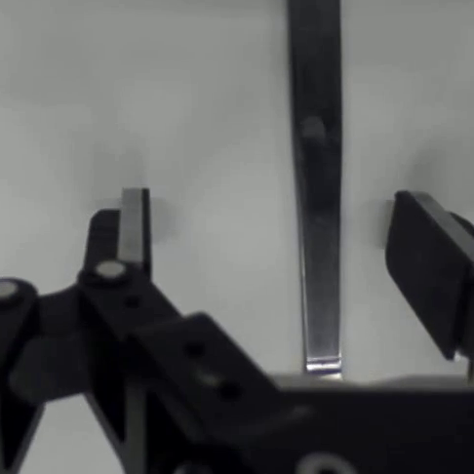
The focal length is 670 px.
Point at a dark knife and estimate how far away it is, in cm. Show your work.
Location: (317, 87)
Opposite edges: (291, 144), (341, 143)
Size in pixels = √((341 - 291)² + (144 - 143)²) = 50 px
True size ≈ 1.2 cm
Depth = focal length · true size / size in pixels = 670 · 1.2 / 50 = 16.1 cm
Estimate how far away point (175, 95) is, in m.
0.155
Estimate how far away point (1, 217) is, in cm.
16.4
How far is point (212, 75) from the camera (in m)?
0.153
